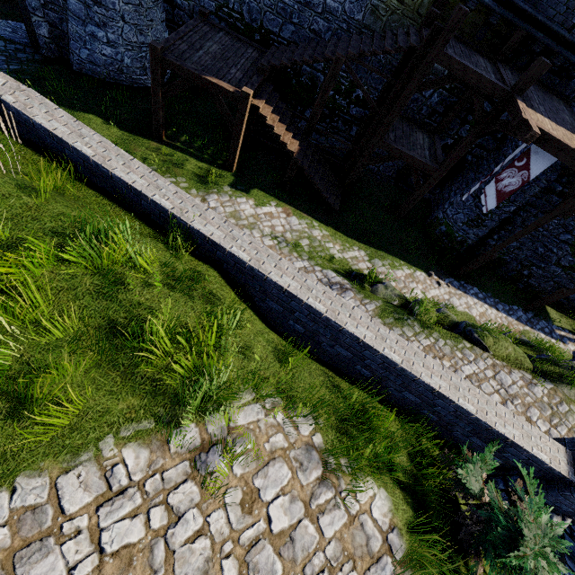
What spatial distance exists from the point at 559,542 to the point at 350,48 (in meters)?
12.8

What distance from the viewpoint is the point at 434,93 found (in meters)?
12.7

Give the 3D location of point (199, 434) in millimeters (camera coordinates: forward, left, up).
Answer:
(3230, 994, -1651)

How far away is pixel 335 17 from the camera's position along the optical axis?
37.4 feet

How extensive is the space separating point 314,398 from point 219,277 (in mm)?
2472

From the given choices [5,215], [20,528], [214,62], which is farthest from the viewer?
[214,62]

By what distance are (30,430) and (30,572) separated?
109cm

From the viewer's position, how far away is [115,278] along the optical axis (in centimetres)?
378

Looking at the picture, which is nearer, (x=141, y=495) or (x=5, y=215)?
(x=141, y=495)

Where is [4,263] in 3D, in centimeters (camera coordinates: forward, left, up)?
(346, 341, 29)

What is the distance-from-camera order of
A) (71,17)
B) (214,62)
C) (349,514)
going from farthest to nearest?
(71,17) > (214,62) > (349,514)

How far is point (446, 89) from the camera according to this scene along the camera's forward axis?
1248 cm

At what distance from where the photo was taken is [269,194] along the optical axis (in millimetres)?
11914

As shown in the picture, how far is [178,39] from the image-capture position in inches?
384

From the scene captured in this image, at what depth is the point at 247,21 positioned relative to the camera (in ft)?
39.6

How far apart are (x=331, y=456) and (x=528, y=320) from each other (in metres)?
15.0

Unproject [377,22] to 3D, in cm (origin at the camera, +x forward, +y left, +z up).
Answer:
(1123, -353, 1037)

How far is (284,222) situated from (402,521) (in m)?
9.71

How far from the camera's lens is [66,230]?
152 inches

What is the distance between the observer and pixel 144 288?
12.7ft

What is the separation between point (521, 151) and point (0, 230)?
16.7 meters

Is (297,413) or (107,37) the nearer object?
(297,413)
